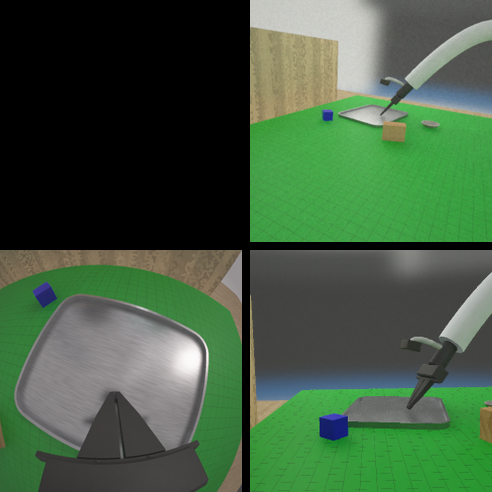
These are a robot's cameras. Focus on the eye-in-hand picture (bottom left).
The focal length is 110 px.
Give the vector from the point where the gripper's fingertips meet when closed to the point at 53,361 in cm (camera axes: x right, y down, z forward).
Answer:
(-9.7, -4.4, 0.8)

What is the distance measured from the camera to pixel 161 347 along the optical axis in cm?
17.4

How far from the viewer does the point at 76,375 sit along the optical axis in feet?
0.501

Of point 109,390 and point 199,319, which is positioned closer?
point 109,390

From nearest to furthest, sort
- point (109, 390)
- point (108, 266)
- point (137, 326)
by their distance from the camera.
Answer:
1. point (109, 390)
2. point (137, 326)
3. point (108, 266)

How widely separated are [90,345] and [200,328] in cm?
23.7

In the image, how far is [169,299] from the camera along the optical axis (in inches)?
8.30

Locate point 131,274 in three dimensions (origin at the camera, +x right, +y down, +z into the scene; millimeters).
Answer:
(38, -258, 226)

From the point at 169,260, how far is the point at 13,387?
660mm

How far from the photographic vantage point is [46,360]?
0.506 ft

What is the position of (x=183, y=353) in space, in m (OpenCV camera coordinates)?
(0.110, -0.030, 0.175)

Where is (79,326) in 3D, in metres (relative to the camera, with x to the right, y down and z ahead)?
(-0.069, -0.076, 0.172)

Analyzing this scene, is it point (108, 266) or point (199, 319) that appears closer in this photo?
point (199, 319)

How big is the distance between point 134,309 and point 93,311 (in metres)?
0.075

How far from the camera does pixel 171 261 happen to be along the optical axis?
0.920 ft

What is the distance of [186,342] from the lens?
0.182m

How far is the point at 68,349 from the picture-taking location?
16.1cm

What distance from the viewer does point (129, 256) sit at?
11.98 inches

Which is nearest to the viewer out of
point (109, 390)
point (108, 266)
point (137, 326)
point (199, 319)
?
point (109, 390)

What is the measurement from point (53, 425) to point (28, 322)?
0.223m

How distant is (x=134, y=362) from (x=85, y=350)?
76 millimetres

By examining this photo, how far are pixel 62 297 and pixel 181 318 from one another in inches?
10.53

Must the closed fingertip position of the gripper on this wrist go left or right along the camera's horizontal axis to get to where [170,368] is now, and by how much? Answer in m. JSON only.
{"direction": "right", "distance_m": 0.087}

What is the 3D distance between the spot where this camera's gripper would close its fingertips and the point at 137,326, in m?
0.115

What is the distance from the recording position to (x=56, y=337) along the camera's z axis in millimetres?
165
